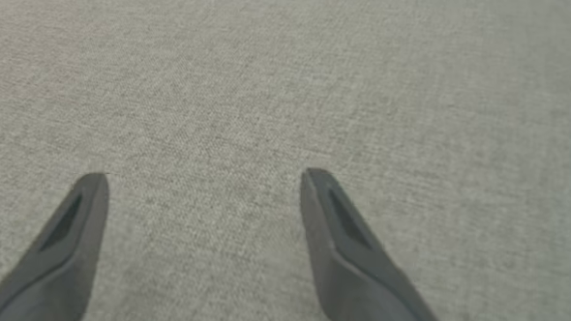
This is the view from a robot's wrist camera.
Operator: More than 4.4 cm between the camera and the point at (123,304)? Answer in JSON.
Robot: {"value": true}
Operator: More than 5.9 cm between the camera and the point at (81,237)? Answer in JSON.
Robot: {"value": true}
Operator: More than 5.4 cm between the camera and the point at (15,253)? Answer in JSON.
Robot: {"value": true}
